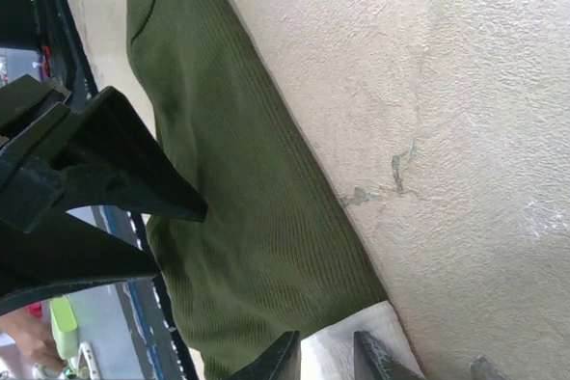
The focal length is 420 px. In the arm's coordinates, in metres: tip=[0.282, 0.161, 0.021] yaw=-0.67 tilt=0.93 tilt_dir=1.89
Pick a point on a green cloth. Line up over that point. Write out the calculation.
Green cloth: pixel (268, 270)
Going straight down, the gripper lands at: (346, 329)
Offset right in the image ≈ -0.048 m
Offset up in the image ≈ 0.011 m
Image right, in the arm's axes = (cos(yaw), sin(yaw)) = (cos(-0.67), sin(-0.67)) = (0.784, -0.621)
Image up, in the arm's axes = (-sin(yaw), cos(yaw)) = (0.621, 0.784)
Move = offset right × image right + offset up × image up = -0.048 × (0.784, -0.621) + 0.011 × (0.621, 0.784) = (-0.031, 0.038) m
Goal = tip + move = (0.282, 0.161) + (-0.031, 0.038) = (0.251, 0.199) m
Length of the move = √((-0.031)² + 0.038²) = 0.049 m
Lined up before the move (within 0.02 m)? 0.049 ≥ 0.02, so no
